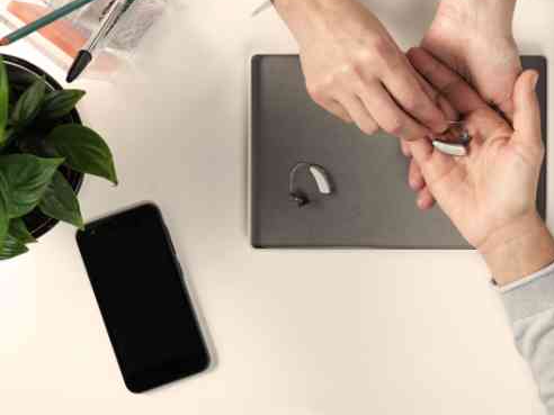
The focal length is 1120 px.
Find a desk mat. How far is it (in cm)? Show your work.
Location: (348, 168)
Edges: (251, 138), (544, 213)
Apparent size = √((544 - 251)² + (213 - 138)²) = 302 px
Real size ≈ 25.4 cm
Depth = focal length · real size / apparent size = 1120 · 25.4 / 302 = 94.2 cm
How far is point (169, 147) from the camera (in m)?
0.94
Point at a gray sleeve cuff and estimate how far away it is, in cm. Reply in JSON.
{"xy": [541, 290], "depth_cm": 88.4}
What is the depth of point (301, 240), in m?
0.94
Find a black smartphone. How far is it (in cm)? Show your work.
Location: (142, 298)
Edges: (115, 215), (169, 381)
Apparent size = √((169 - 115)² + (381 - 215)²) = 175 px
Real size ≈ 14.8 cm
Depth = focal length · real size / apparent size = 1120 · 14.8 / 175 = 94.7 cm
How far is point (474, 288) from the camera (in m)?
0.94
